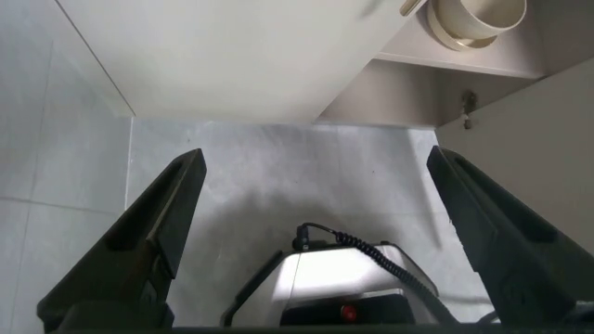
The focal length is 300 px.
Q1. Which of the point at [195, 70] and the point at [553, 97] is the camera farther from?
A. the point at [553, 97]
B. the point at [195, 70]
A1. A

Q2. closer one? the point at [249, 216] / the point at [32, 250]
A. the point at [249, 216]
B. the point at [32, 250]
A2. B

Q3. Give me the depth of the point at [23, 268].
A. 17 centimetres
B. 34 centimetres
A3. B

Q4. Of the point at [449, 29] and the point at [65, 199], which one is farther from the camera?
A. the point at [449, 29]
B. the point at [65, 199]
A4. A

